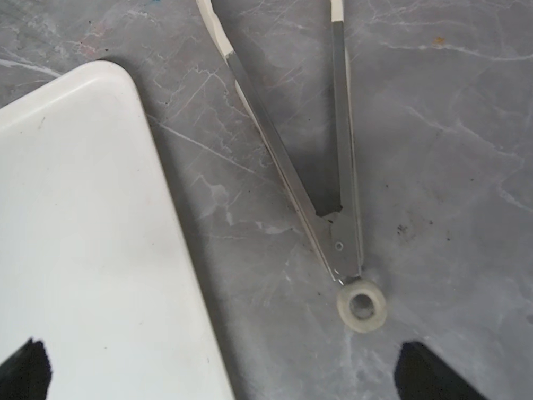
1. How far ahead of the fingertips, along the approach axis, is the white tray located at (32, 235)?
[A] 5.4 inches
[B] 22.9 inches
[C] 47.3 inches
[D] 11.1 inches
A
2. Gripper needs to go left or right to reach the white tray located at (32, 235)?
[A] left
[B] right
A
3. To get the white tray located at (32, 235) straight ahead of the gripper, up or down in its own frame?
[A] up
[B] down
B
